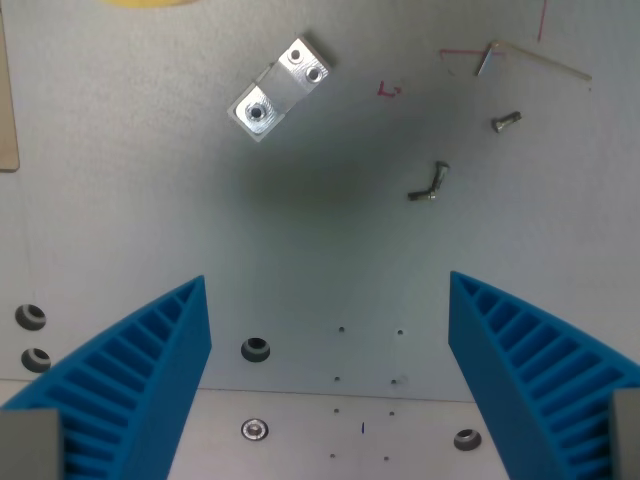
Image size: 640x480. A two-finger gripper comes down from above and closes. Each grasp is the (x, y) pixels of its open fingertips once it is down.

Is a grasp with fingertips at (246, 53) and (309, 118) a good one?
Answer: Yes

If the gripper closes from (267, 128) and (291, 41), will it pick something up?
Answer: No

